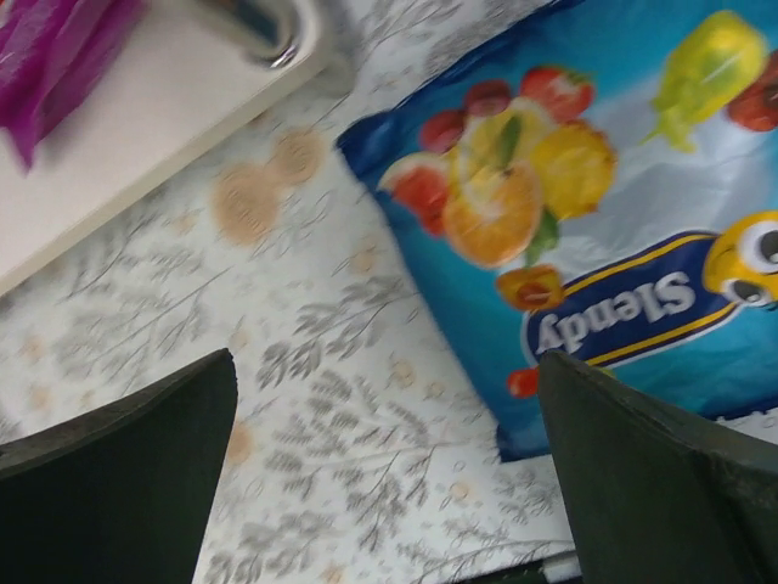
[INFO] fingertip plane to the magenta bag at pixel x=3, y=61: 4.3 inches.
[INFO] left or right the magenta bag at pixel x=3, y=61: Left.
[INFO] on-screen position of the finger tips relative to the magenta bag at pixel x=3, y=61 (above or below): Below.
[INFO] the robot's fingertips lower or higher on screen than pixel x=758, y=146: Lower.
